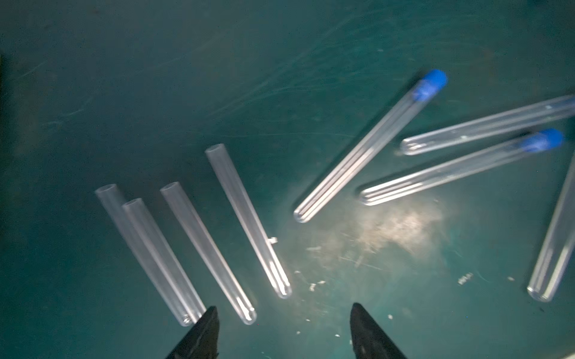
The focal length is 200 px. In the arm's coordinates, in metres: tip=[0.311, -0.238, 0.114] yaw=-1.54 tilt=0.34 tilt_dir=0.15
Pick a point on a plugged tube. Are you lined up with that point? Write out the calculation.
Plugged tube: at (367, 146)
Going straight down, the gripper lands at: (289, 229)
Offset right in the picture ≈ 0.069 m
Offset up in the picture ≈ 0.074 m
Picture right, in the arm's axes = (cos(yaw), sin(yaw)) = (cos(-1.54), sin(-1.54)) = (0.031, -1.000)
Picture up, in the arm's axes = (-sin(yaw), cos(yaw)) = (1.000, 0.031)
Move = offset right × picture right + offset up × picture up = 0.069 × (0.031, -1.000) + 0.074 × (1.000, 0.031) = (0.076, -0.067) m
Goal = tip + move = (0.311, -0.238) + (0.076, -0.067) = (0.387, -0.305) m
Length of the move = √(0.076² + (-0.067)²) = 0.101 m
Lined up (within 0.02 m)? 0.101 ≥ 0.02, so no
